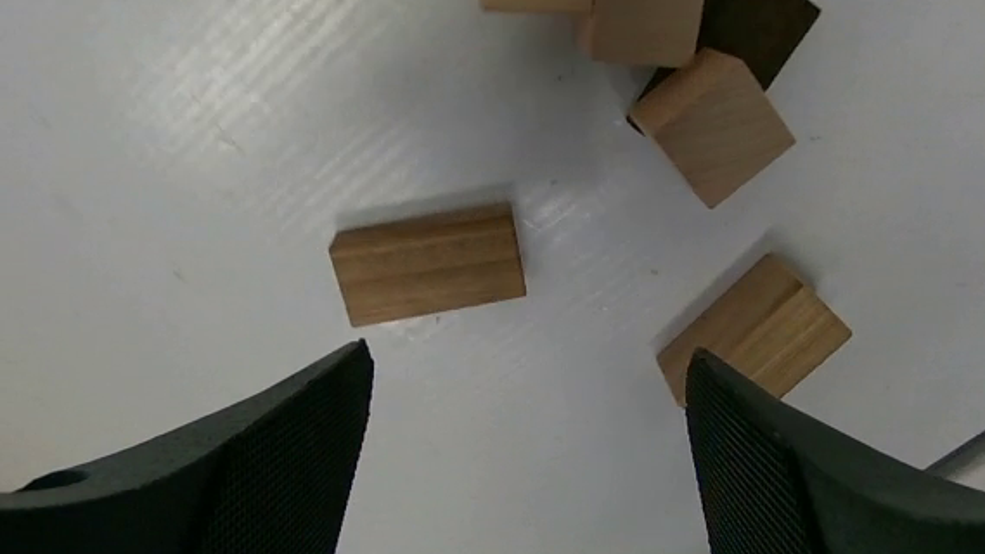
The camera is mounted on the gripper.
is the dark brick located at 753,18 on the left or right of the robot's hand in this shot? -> Right.
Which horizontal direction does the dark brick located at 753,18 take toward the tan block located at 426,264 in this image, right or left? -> Left.
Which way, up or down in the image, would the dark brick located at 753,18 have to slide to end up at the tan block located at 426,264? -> Down.
